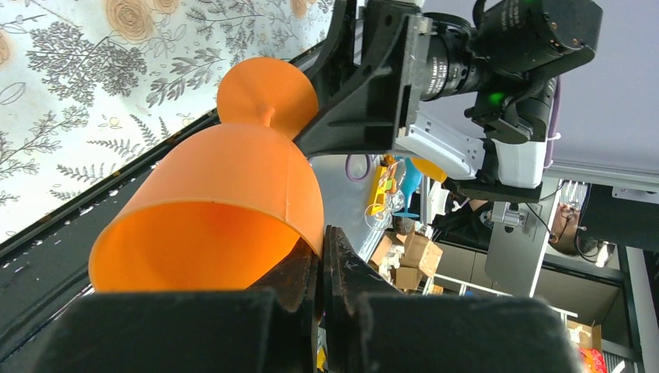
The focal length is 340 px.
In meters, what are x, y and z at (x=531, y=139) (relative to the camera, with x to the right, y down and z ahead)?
(0.202, -0.051, 0.333)

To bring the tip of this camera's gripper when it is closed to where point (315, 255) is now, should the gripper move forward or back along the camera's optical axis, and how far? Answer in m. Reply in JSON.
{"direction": "back", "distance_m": 0.045}

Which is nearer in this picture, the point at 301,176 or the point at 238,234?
the point at 301,176

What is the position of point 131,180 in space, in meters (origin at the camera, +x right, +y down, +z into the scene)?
(-0.185, -0.009, 0.308)

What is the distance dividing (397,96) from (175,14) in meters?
0.237

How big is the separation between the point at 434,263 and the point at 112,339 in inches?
145.91

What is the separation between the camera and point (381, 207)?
34.87 inches

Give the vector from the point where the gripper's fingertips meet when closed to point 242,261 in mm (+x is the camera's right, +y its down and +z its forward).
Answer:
(-40, 15, 7)

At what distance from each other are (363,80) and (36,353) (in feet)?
1.072

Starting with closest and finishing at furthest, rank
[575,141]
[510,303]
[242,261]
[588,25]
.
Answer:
[510,303], [242,261], [588,25], [575,141]

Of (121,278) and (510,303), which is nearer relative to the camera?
(510,303)

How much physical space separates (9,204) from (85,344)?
29.0cm

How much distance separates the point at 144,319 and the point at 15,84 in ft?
0.952

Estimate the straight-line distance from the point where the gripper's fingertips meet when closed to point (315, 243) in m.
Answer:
0.040

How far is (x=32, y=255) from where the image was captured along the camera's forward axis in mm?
250

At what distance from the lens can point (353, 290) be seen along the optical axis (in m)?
0.077

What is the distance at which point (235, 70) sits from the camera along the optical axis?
0.228 meters

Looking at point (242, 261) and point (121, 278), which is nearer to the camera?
point (121, 278)

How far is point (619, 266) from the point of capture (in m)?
4.433

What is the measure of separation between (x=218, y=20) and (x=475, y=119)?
0.952 ft

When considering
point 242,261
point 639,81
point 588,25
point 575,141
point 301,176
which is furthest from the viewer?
point 575,141

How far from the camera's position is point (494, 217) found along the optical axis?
0.902 metres

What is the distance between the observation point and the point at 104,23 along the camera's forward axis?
266mm

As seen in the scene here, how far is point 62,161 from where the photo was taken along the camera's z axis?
0.846ft

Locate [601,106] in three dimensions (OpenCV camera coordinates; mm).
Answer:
(502, -154, 612)

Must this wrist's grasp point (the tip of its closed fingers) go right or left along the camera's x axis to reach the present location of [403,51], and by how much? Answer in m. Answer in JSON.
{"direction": "right", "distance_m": 0.050}

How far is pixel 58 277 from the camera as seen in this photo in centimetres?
26.8
